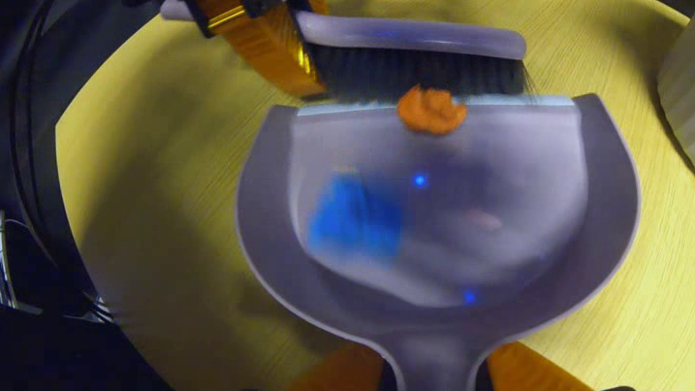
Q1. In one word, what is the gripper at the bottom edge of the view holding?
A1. Dustpan

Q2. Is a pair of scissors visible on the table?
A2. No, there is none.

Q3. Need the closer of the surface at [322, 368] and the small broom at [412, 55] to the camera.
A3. The surface at [322, 368]

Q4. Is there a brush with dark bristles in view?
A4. Yes, there is.

